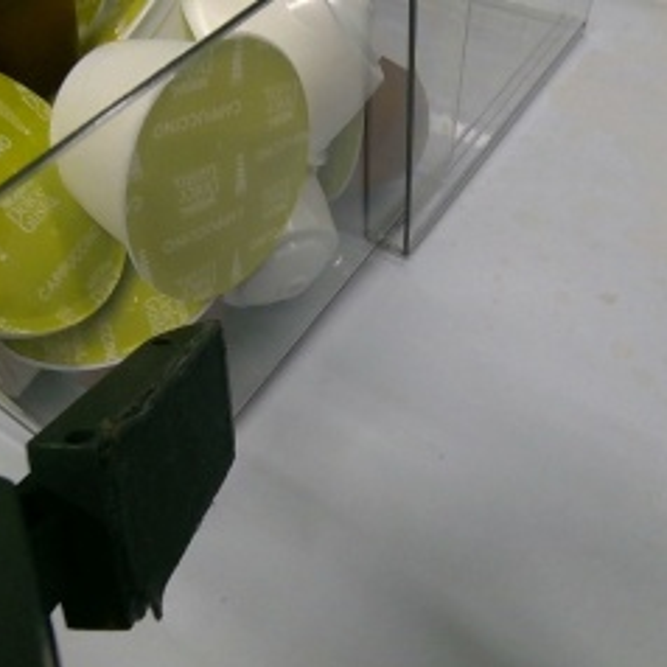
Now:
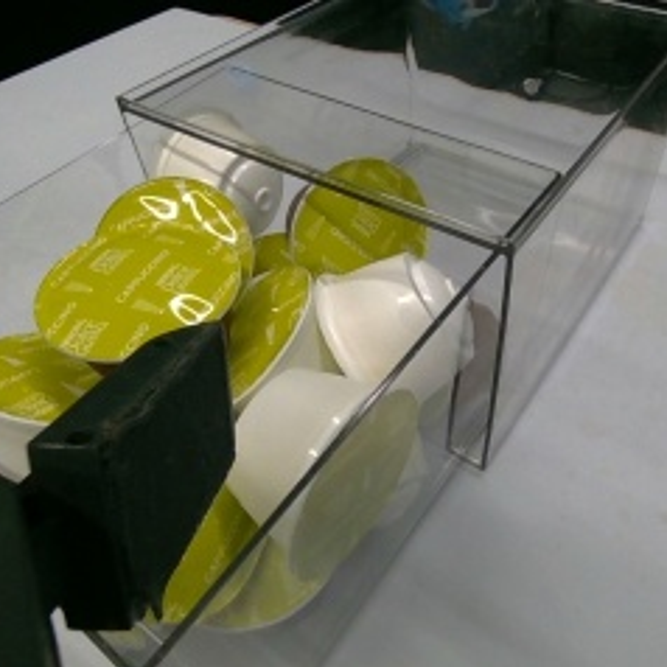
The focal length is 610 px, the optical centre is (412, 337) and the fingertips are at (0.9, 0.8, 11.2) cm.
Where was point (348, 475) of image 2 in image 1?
[207, 148]
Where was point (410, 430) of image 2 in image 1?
[301, 136]
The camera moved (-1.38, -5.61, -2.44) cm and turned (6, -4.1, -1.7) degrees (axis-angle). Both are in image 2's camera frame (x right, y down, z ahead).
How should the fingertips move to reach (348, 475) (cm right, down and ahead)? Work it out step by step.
In image 1: (207, 148)
Lens distortion: small
With the camera's turn undone = (207, 148) rotated by (-6, 4.1, 1.7) degrees = (264, 214)
Shift in y = 214 - 475 = -261 px
Pixels from centre = 214 - 337 = -123 px
Depth = (focal length * move down - pixels from centre * move ahead) / shift = (610 * (-5.61) - (-123) * (-2.44)) / (-261) = (-3422.1 - 300.12) / (-261) = -3722.22 / (-261) = 14.3 cm
Right of the camera = (x - centre x) * depth / focal length = (348 - 412) * 14.3 / 610 = -1.5 cm
Down from the camera = (y - centre y) * depth / focal length = (475 - 337) * 14.3 / 610 = 3.2 cm
From the fingertips = (right, down, depth) - fingertips = (-1.5, 3.2, 14.3) - (0.9, 0.8, 11.2) = (-2.4, 2.4, 3.1) cm
Between the fingers? no
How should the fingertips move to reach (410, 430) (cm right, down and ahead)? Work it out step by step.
In image 1: (301, 136)
Lens distortion: small
With the camera's turn undone = (301, 136) rotated by (-6, 4.1, 1.7) degrees = (353, 204)
Shift in y = 204 - 430 = -226 px
Pixels from centre = 204 - 337 = -133 px
Depth = (focal length * move down - pixels from centre * move ahead) / shift = (610 * (-5.61) - (-133) * (-2.44)) / (-226) = (-3422.1 - 324.52) / (-226) = -3746.62 / (-226) = 16.6 cm
Right of the camera = (x - centre x) * depth / focal length = (410 - 412) * 16.6 / 610 = -0.1 cm
Down from the camera = (y - centre y) * depth / focal length = (430 - 337) * 16.6 / 610 = 2.5 cm
From the fingertips = (right, down, depth) - fingertips = (-0.1, 2.5, 16.6) - (0.9, 0.8, 11.2) = (-1.0, 1.7, 5.4) cm
Between the fingers? no
